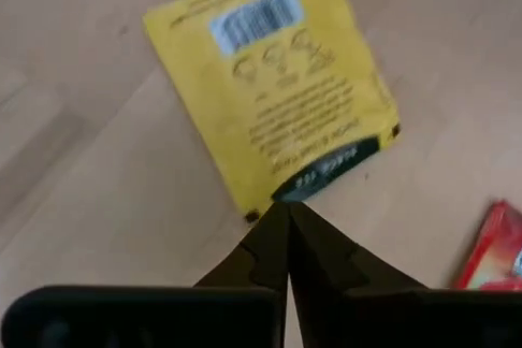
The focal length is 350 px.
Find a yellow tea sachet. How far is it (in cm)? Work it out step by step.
Position in the image: (272, 101)
Edges: (193, 122), (361, 35)
Size in pixels = sqrt((361 - 193)**2 + (122 - 35)**2) = 189 px
True size ~ 6.5 cm
Depth = focal length * true size / size in pixels = 350 * 6.5 / 189 = 12.0 cm
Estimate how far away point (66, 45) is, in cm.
10.2
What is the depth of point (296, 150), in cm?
11.4
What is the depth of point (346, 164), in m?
0.119
